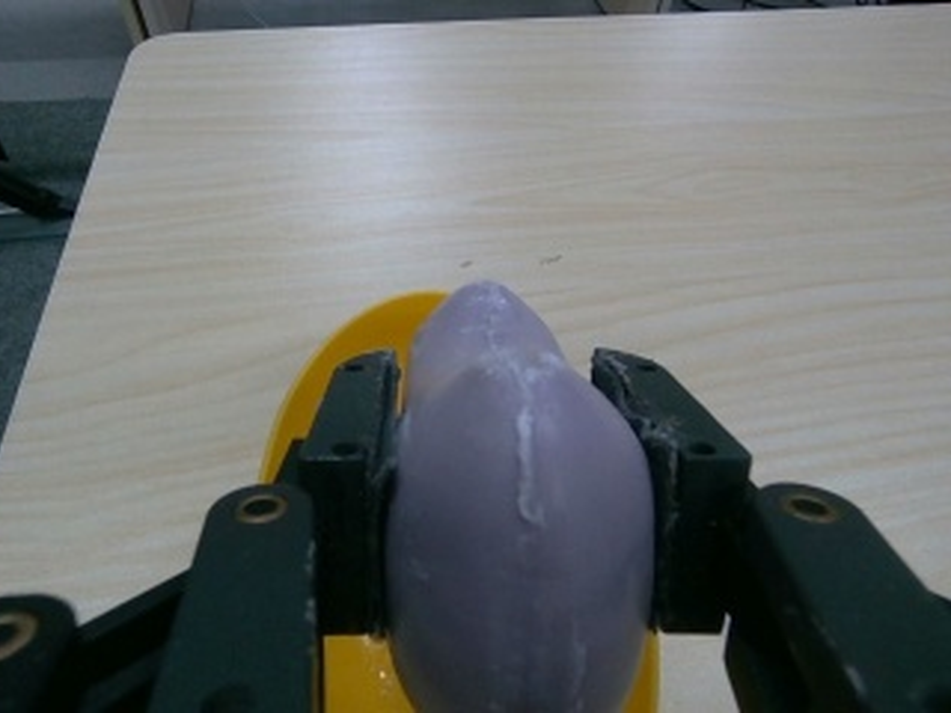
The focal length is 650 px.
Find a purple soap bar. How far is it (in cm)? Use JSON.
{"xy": [518, 527], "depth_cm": 6.6}
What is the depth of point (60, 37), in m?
1.602
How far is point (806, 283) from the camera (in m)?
0.254
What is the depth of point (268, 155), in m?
0.294
